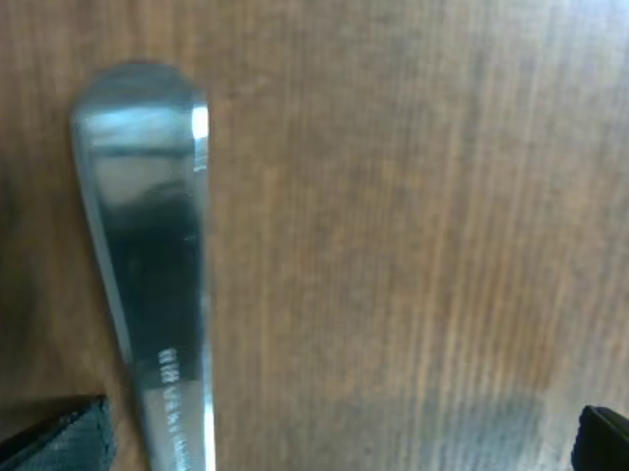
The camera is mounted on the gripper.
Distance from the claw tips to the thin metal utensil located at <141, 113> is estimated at 6 cm.
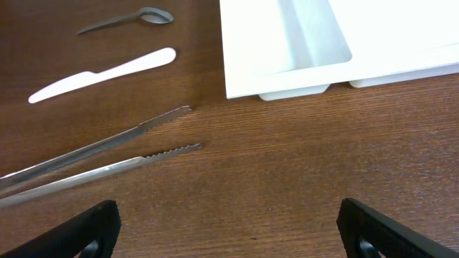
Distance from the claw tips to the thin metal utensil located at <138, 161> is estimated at 13 cm.
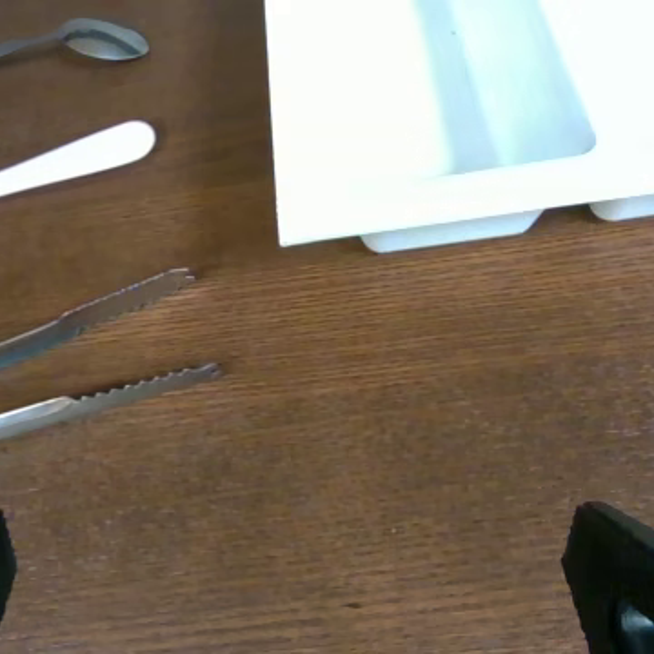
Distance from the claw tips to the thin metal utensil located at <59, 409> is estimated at 13 cm.
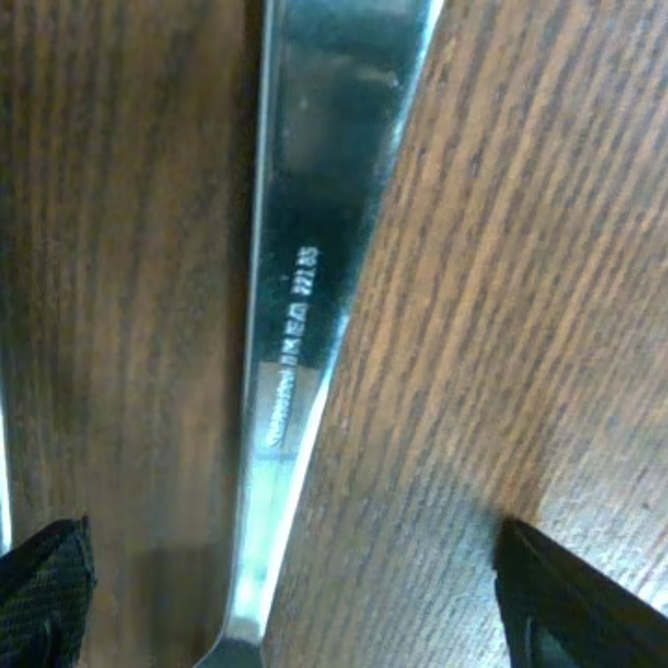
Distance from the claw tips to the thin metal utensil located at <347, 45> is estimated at 7 cm.
